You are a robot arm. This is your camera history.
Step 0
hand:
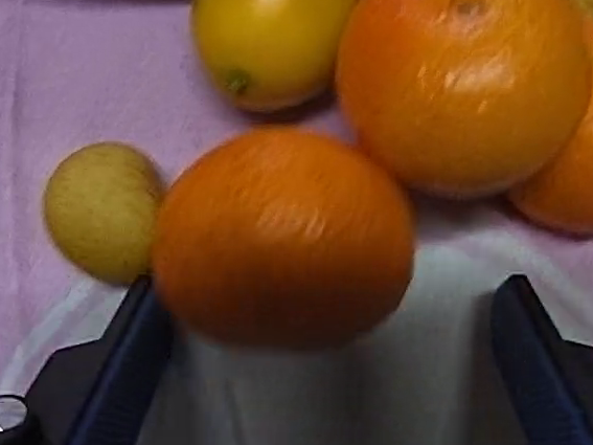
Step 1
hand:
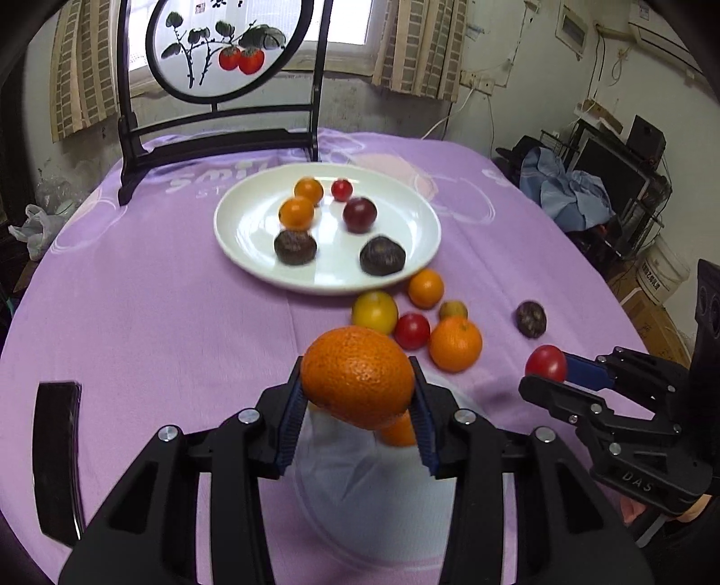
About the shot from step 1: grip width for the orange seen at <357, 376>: 4.2 centimetres.
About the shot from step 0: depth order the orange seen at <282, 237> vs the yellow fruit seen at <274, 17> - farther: The yellow fruit.
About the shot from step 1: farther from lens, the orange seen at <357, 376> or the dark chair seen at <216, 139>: The dark chair.
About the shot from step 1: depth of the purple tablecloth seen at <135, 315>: 20.4 centimetres.
